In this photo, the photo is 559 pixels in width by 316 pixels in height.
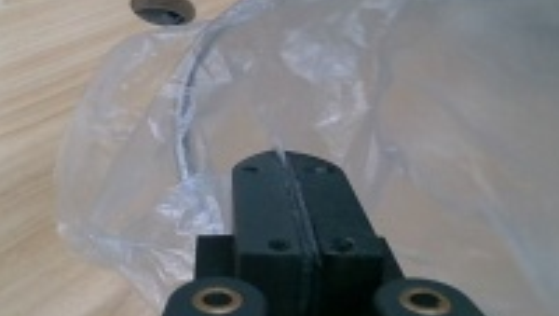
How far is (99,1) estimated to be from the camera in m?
0.436

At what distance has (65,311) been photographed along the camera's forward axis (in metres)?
0.263

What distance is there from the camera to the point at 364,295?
82mm

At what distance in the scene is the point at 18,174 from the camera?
30.8 cm

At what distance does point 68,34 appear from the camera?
1.312 ft

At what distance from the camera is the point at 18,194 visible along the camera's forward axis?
29.9cm

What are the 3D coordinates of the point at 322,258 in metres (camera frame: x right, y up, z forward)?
(0.006, -0.013, 0.081)

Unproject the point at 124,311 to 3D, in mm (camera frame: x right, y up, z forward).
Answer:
(-71, -70, 272)

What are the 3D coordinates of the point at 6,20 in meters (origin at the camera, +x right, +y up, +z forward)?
(-0.183, 0.092, 0.394)

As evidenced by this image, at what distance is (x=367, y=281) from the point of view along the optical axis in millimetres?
82

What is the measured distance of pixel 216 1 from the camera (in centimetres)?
47.8

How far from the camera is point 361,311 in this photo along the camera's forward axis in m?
0.082
